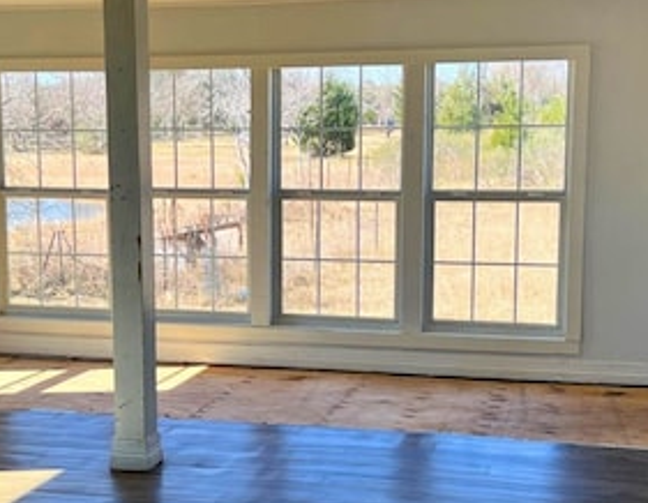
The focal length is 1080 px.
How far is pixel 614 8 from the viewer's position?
20.7 ft

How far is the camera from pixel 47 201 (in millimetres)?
7424

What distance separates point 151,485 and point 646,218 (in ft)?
11.3

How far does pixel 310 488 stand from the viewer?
14.7ft

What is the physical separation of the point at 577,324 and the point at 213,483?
285cm

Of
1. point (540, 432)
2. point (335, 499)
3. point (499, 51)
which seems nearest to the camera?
point (335, 499)

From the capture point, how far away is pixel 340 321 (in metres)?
7.01

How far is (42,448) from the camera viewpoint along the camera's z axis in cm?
507

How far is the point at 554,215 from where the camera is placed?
21.7 ft

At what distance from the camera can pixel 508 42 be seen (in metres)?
6.46

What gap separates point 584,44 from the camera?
20.8 feet

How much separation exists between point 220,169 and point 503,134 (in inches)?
72.6

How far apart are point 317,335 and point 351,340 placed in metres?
0.23

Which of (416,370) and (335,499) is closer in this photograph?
(335,499)

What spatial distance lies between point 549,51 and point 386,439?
2584mm

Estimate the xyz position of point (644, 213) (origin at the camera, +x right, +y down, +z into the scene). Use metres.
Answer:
(1.88, -0.22, 6.40)

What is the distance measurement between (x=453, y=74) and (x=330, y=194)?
106cm

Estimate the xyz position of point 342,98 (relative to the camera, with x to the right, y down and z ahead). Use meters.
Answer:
(0.11, -0.96, 6.84)

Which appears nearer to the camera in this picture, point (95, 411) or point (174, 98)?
point (95, 411)

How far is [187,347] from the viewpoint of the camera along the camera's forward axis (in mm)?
7137

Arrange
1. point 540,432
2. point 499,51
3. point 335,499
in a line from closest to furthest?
point 335,499
point 540,432
point 499,51

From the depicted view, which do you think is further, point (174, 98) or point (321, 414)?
point (174, 98)

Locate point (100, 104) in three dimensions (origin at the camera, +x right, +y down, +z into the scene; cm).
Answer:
(-151, -98, 727)
